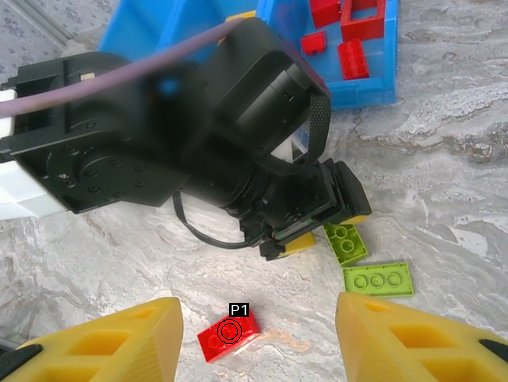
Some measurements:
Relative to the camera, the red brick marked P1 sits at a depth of 33.9 cm.
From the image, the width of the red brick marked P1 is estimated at 3.6 cm.
